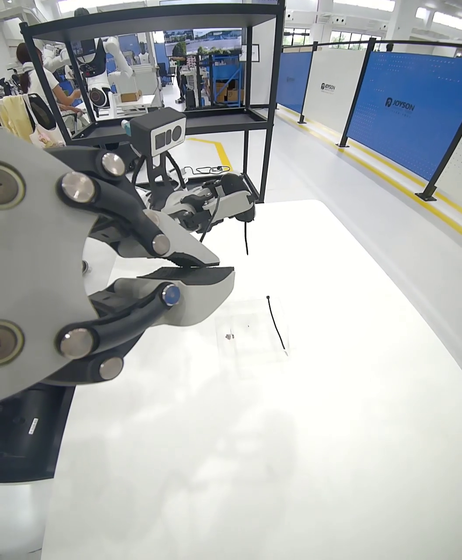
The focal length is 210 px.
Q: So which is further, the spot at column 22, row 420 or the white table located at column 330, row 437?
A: The spot at column 22, row 420, by depth.
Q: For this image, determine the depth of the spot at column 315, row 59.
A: 295.0cm from the camera.
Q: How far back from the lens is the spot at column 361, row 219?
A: 178.9cm or so.
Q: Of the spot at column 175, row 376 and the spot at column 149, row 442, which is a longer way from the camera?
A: The spot at column 175, row 376, it's more distant.
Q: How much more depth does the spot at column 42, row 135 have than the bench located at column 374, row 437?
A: My estimate is 124.4cm.
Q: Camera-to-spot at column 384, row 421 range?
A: It's about 27.5cm away.
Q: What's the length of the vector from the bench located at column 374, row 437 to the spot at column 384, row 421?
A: Just about 2.9cm.
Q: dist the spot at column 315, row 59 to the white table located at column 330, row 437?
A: ~450.0cm
